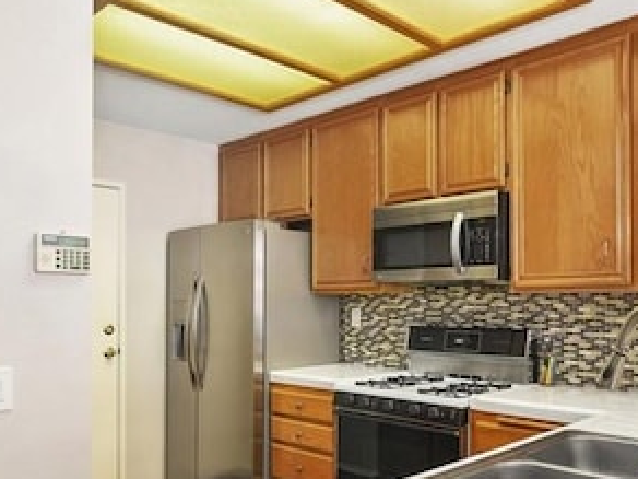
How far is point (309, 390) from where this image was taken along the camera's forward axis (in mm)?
3239

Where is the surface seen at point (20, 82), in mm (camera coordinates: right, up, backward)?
(-887, 461, -1957)

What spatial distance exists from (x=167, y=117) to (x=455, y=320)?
2.11 m

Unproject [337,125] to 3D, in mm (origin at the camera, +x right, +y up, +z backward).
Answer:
(121, 647, -3667)

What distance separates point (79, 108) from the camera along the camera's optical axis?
2.07 metres

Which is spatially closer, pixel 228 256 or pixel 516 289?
pixel 516 289

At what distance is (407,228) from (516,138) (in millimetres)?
715

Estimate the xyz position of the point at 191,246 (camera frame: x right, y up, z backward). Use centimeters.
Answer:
(-80, -6, -396)

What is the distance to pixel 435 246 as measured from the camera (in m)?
3.08

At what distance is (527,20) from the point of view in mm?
2513

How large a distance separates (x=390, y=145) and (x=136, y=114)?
1.57 m

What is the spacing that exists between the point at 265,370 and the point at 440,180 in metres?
1.43

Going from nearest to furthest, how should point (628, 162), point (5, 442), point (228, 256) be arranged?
point (5, 442) → point (628, 162) → point (228, 256)

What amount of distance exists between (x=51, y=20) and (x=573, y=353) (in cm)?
249

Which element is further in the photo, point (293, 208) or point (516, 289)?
point (293, 208)

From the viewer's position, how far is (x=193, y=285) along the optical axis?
12.8 ft

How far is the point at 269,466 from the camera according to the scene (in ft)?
11.2

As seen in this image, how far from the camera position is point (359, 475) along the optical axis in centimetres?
290

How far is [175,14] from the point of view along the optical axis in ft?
8.40

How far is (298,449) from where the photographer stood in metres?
3.25

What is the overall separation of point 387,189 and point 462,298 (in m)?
0.72

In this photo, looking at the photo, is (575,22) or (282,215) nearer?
(575,22)

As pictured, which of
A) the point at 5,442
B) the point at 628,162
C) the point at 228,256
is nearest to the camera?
the point at 5,442
